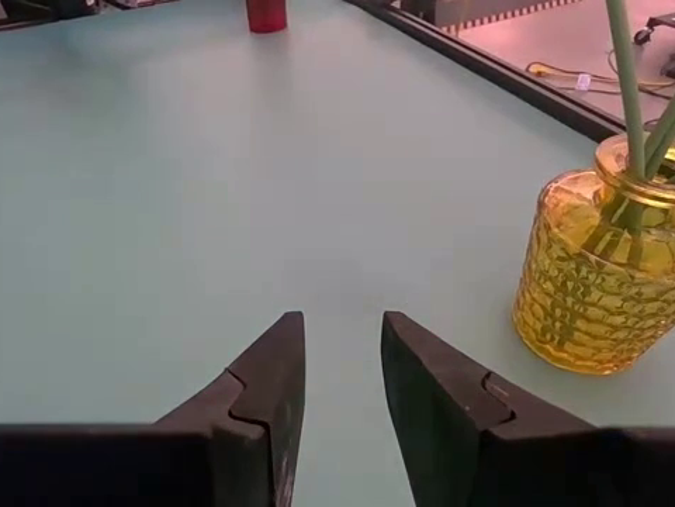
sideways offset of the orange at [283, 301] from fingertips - Not in this picture
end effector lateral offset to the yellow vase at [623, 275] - 0.110 m to the right
